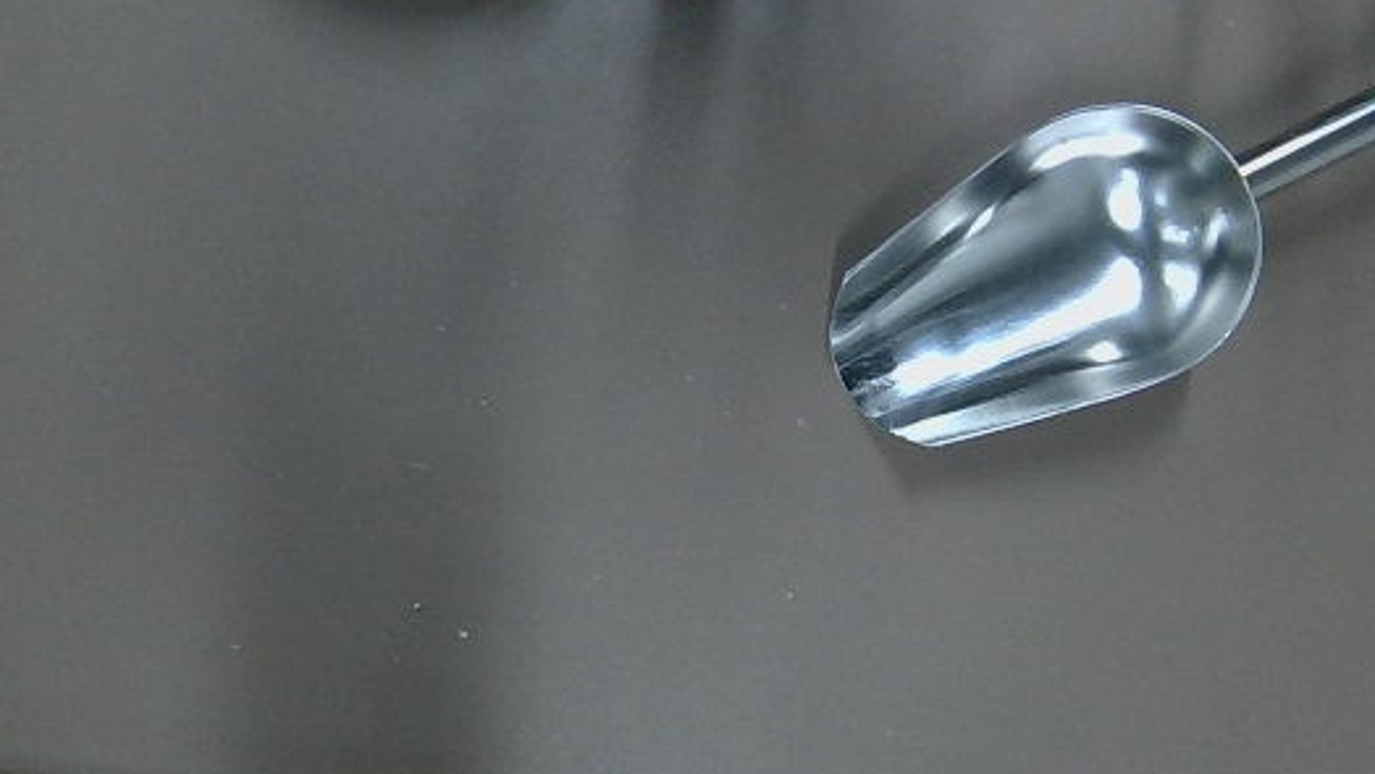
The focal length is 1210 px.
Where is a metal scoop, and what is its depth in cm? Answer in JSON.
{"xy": [1087, 266], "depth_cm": 42.5}
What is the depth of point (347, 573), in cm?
43.0
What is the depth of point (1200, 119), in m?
0.461
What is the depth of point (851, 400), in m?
0.445
